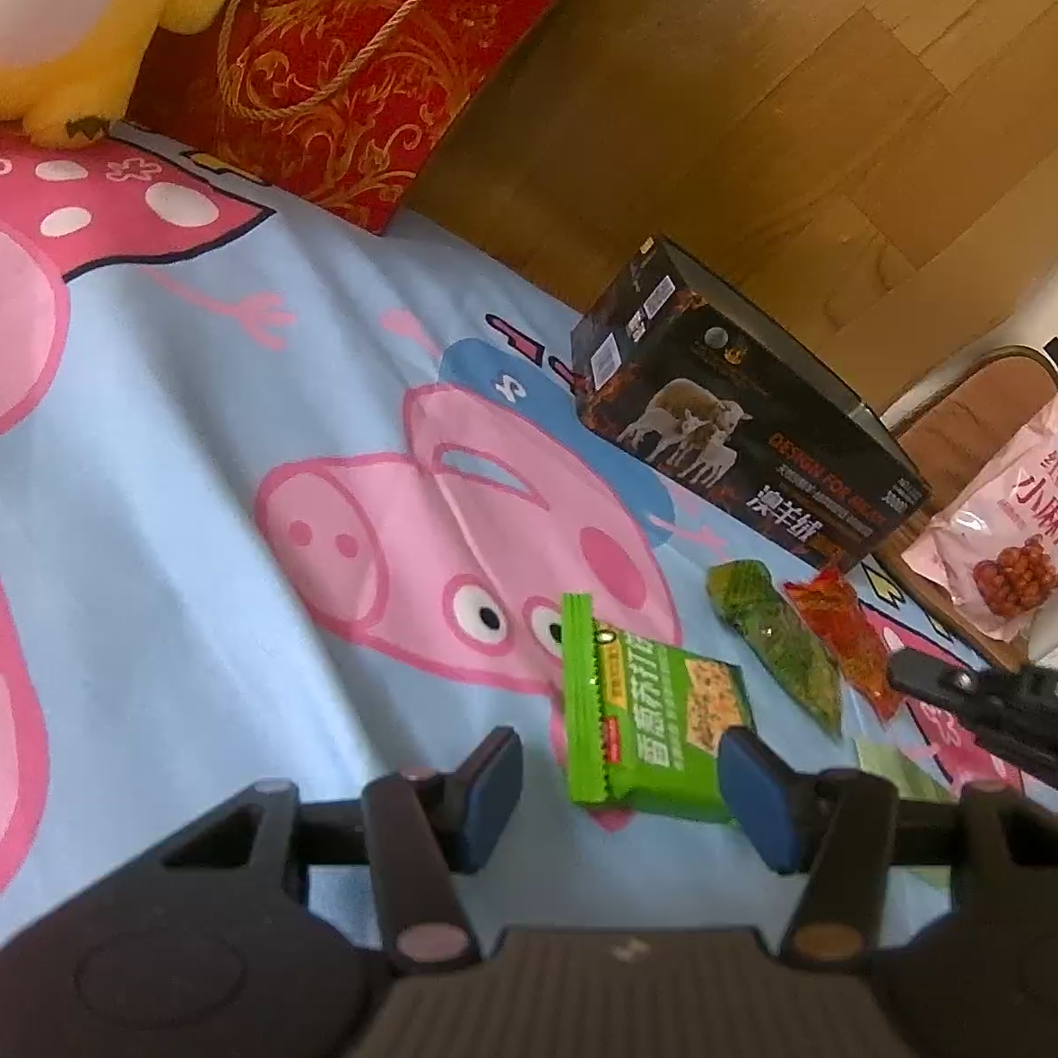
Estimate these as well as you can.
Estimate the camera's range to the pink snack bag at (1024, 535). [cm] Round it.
52 cm.

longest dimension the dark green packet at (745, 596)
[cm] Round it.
9 cm.

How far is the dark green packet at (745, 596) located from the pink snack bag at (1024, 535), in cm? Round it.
39 cm.

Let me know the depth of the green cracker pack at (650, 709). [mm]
194 mm.

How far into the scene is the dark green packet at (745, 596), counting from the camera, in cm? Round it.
29 cm.

